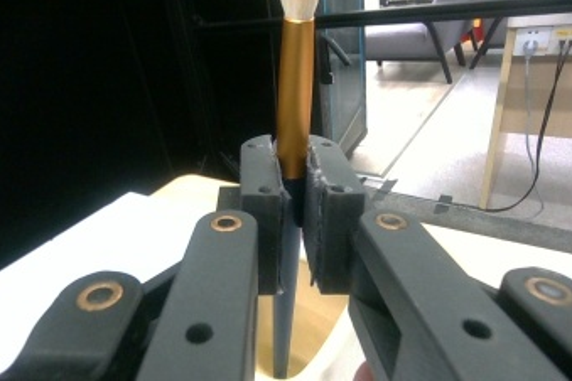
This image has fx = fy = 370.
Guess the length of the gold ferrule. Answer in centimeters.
Roughly 4 cm
